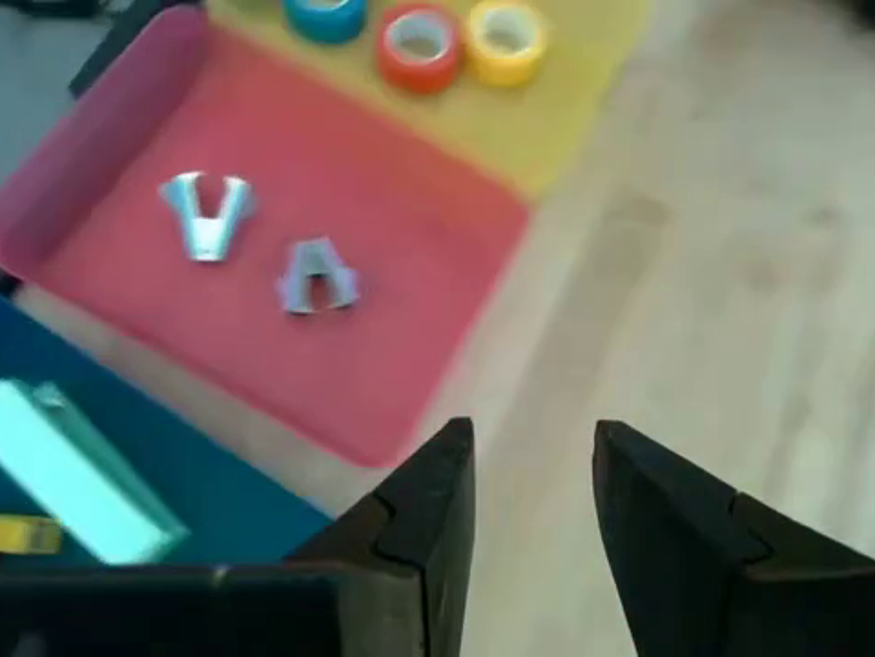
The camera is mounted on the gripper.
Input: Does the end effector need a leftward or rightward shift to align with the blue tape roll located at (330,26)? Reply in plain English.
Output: To bring the tool in line with the blue tape roll located at (330,26), nudge it left.
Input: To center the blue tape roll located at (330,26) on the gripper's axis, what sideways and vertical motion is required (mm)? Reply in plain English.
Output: The alignment correction needed for the blue tape roll located at (330,26) in the gripper frame is 115mm left and 120mm up.
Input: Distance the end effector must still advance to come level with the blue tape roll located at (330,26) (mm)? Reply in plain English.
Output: In the gripper's forward direction, the gap from the tips to the blue tape roll located at (330,26) measures 376mm.
